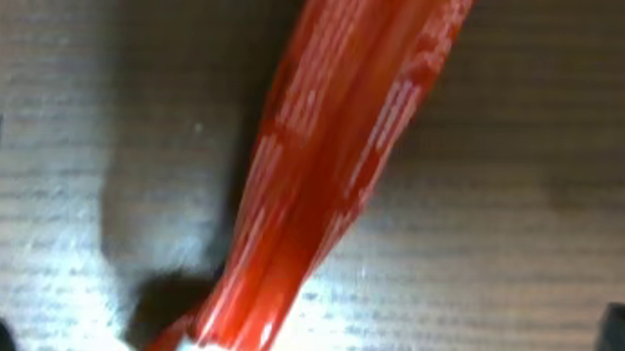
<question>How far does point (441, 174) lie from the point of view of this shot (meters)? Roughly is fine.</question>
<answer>I'd estimate 0.12 meters.</answer>
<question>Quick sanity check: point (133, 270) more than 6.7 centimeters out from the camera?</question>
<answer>Yes.</answer>
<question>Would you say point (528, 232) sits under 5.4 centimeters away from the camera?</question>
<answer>No.</answer>
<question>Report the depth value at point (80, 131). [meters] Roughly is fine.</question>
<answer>I'd estimate 0.11 meters.</answer>
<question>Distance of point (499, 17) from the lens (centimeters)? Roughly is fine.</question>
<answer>Roughly 11 centimeters from the viewpoint.</answer>
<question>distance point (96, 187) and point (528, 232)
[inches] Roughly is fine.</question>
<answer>Straight line: 3 inches.</answer>
